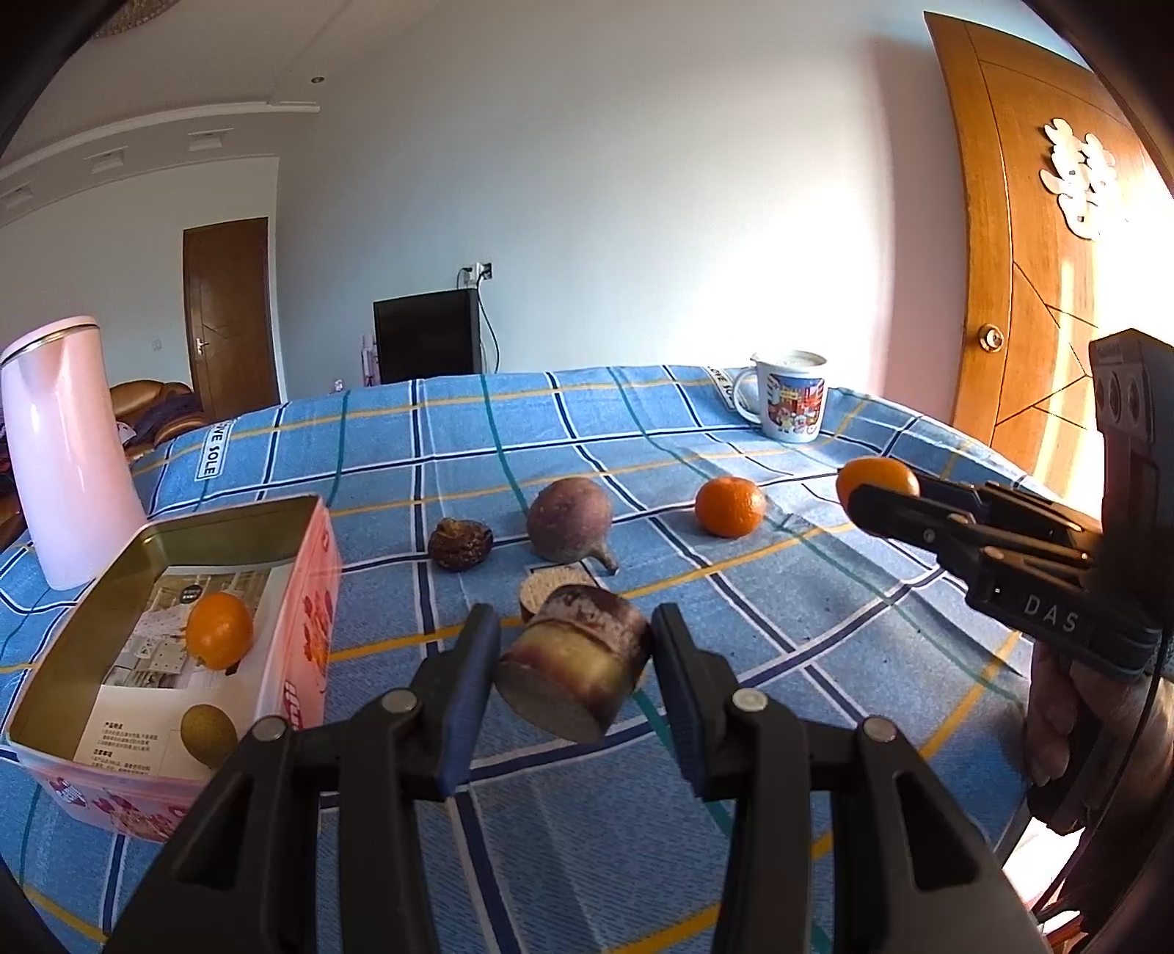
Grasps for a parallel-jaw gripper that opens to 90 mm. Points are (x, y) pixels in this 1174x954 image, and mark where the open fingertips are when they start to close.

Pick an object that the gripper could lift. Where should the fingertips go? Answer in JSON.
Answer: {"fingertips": [[415, 560], [505, 539]]}

